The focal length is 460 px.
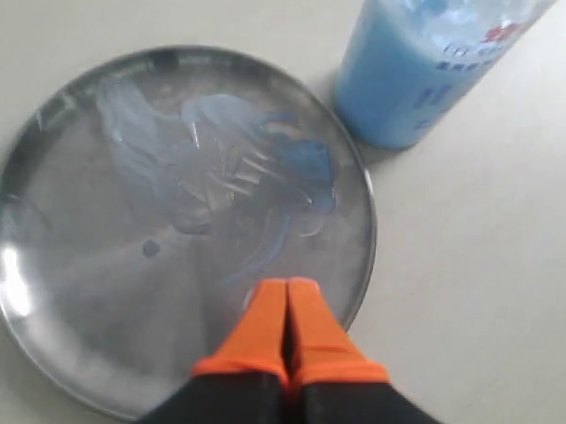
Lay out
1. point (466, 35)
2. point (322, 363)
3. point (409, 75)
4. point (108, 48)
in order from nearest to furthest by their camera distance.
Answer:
point (322, 363) → point (466, 35) → point (409, 75) → point (108, 48)

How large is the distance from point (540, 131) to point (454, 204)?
9.8cm

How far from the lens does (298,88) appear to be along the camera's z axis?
0.348m

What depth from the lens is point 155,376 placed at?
29.8cm

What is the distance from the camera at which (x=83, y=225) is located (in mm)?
320

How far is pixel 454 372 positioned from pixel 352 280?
0.300 ft

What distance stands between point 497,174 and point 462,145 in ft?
0.113

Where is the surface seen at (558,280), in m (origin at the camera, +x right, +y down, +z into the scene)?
(0.201, 0.050, 0.339)

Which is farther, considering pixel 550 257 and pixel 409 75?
pixel 550 257

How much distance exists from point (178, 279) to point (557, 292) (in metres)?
0.271

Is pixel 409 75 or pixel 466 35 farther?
pixel 409 75

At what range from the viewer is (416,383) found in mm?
315

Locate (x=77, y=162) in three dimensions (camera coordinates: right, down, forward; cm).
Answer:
(-14.6, -3.5, 32.9)

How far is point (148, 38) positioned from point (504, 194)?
0.301 meters

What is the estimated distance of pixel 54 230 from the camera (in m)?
0.317

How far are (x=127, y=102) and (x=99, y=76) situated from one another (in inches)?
1.00

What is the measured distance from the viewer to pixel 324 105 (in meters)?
0.345

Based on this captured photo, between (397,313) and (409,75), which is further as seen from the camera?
(397,313)

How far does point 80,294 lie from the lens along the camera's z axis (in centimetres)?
30.9

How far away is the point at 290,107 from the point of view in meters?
0.351

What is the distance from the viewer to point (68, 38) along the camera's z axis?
1.158ft

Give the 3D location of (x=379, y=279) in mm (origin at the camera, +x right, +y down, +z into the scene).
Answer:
(69, 48, 329)

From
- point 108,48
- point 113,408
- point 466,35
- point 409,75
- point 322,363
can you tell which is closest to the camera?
point 322,363
